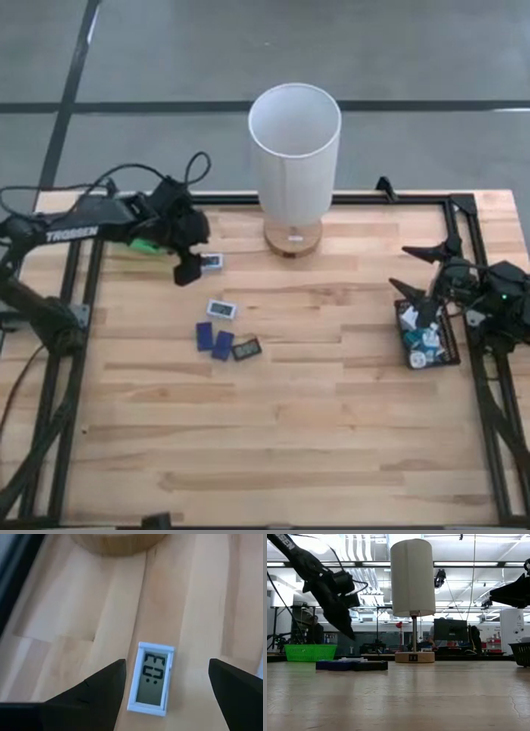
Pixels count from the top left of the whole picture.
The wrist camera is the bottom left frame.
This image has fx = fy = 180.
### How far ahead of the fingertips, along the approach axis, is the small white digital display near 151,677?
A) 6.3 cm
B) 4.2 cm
B

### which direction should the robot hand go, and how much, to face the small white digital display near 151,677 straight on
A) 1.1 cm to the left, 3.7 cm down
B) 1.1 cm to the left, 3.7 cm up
A

